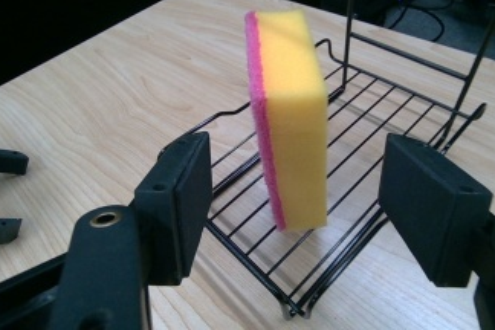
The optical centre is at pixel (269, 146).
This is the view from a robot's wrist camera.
> Please state where the sponge is relative to the camera as three numbers (x, y, z) in centimeters, using axes x right, y down, z forward.
(0.7, -2.5, 12.7)
